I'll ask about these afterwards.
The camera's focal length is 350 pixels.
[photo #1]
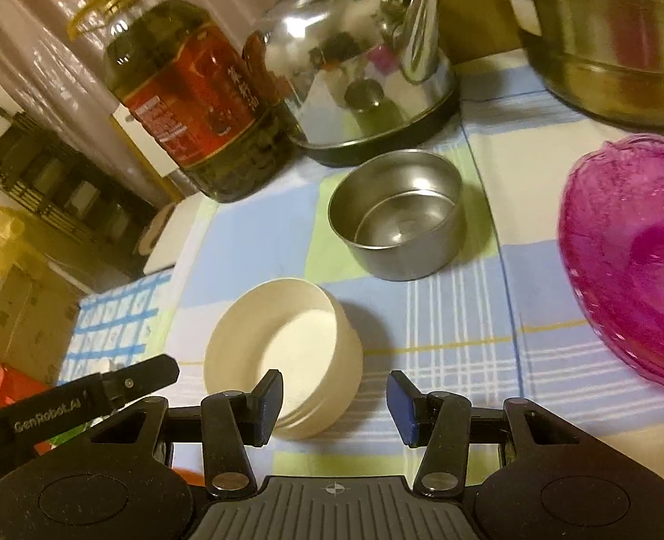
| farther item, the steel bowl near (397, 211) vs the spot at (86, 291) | the spot at (86, 291) |
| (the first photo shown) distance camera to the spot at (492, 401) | 20.1 centimeters |
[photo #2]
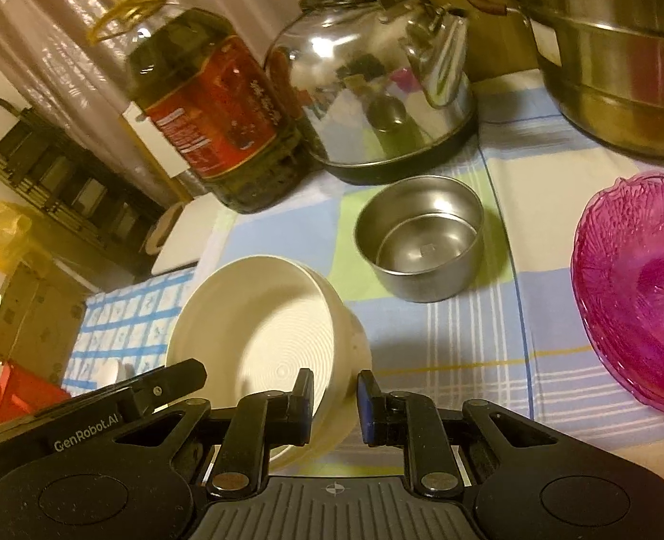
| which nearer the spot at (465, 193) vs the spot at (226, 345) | the spot at (226, 345) |
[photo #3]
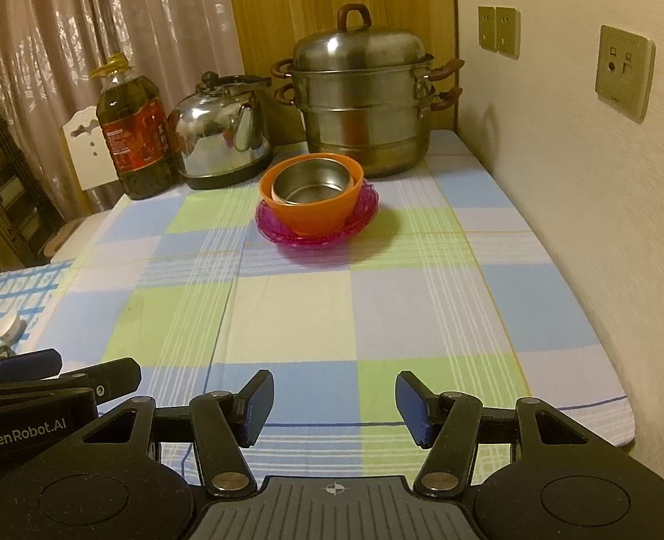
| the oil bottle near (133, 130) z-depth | 65.8 centimeters |
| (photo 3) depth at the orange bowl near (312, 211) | 47.1 centimeters |
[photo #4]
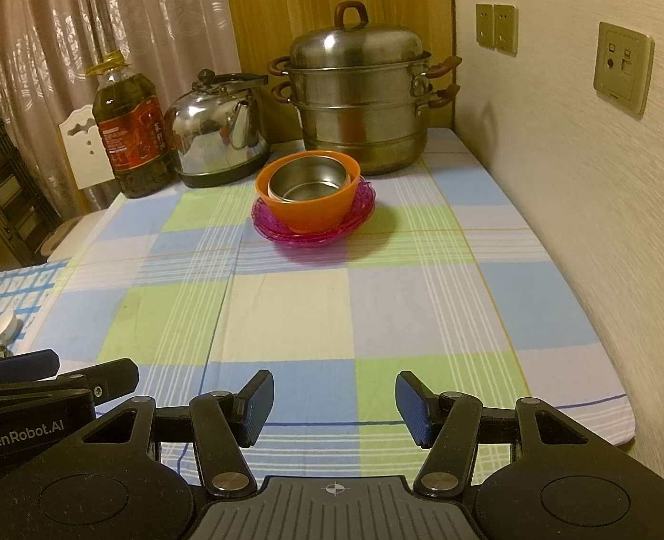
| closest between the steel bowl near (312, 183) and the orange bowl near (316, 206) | the orange bowl |
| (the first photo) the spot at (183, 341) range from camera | 36.7 centimeters |
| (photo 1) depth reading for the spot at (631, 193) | 19.0 centimeters |
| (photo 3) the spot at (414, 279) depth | 46.2 centimeters |
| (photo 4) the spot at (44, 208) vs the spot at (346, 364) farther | the spot at (44, 208) |
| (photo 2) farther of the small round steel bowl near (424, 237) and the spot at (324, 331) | the small round steel bowl near (424, 237) |
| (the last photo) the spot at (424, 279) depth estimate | 45.3 centimeters |
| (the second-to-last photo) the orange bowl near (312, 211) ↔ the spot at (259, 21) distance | 55.9 centimeters |
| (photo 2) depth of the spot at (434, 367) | 26.4 centimeters |
